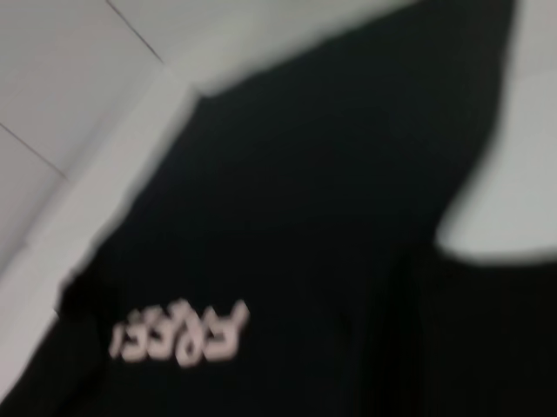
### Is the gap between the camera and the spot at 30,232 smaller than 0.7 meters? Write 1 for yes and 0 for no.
0

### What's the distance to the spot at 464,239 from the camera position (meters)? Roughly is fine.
approximately 0.36 meters

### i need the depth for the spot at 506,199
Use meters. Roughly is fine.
approximately 0.36 meters

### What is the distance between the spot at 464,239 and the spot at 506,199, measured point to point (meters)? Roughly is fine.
approximately 0.04 meters

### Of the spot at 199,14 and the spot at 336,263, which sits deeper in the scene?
the spot at 199,14

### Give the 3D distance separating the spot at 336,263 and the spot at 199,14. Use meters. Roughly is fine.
approximately 0.91 meters

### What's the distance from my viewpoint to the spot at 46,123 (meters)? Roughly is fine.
approximately 1.06 meters

